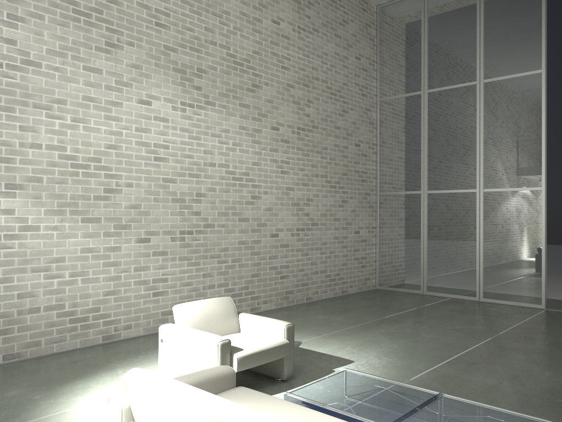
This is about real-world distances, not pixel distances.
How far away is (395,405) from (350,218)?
646 centimetres

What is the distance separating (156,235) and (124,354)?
1.59 metres

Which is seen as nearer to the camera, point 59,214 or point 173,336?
point 173,336

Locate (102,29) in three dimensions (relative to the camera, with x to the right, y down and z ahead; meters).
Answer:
(-2.11, -2.14, 5.76)

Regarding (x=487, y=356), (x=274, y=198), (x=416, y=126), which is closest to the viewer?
(x=487, y=356)

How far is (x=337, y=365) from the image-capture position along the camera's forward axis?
4.98m

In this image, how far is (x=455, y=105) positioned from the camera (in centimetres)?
917

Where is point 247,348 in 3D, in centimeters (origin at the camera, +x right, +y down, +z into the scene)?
(-28, 115, 409)

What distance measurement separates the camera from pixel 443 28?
30.7ft

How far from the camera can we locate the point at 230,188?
7.25m

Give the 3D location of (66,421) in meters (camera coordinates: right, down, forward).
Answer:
(-1.59, 1.55, 3.59)

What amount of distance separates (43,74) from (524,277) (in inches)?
309

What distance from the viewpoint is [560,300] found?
29.5 ft

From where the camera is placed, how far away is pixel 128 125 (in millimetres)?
6011

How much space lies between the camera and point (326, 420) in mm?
2631

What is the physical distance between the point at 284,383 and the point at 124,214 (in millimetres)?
2916

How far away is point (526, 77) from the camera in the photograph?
834cm

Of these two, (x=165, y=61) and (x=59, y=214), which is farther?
(x=165, y=61)

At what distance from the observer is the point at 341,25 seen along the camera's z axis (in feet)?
30.8

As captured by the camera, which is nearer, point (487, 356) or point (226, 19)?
point (487, 356)

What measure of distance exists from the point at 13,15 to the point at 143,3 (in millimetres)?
1641

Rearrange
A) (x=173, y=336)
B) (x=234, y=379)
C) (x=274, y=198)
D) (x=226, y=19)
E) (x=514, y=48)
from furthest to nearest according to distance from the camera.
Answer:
(x=514, y=48) → (x=274, y=198) → (x=226, y=19) → (x=173, y=336) → (x=234, y=379)

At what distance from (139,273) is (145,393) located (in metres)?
3.85
